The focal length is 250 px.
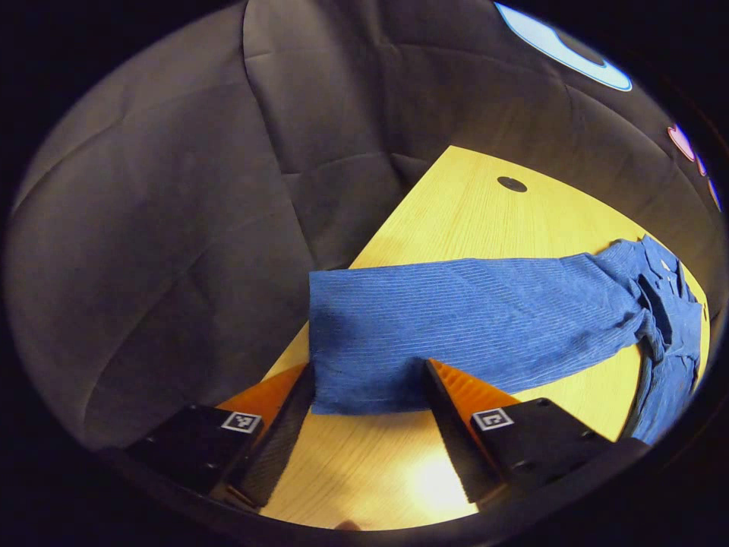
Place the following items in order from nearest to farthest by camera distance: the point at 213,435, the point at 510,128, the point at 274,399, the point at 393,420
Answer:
the point at 213,435, the point at 274,399, the point at 393,420, the point at 510,128

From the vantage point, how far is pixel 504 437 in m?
0.050

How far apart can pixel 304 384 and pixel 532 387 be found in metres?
0.156

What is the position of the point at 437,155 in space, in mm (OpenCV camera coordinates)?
(147, -275, 426)

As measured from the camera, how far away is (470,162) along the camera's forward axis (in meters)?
0.352

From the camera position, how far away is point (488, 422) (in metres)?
0.061

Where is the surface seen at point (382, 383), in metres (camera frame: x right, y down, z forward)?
(0.011, 0.080, 0.140)

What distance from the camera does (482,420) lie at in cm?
6.3

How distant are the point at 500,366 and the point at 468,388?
2.52 inches

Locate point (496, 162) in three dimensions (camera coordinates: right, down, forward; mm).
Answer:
(242, -234, 357)

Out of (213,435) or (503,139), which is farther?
(503,139)

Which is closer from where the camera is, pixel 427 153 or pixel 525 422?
pixel 525 422

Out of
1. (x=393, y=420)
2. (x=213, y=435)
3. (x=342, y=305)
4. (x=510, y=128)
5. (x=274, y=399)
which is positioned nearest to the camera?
(x=213, y=435)

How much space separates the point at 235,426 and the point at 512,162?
1.780ft

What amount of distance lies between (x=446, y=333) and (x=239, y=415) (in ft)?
0.469

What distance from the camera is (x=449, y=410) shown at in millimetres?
85

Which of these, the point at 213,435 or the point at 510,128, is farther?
the point at 510,128

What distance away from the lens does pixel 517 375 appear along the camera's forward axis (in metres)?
0.131

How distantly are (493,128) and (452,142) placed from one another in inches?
3.61

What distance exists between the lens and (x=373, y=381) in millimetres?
142

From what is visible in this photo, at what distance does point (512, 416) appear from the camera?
6.0 centimetres

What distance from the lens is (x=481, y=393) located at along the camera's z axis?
0.089 m

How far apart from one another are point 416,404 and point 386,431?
0.028 metres
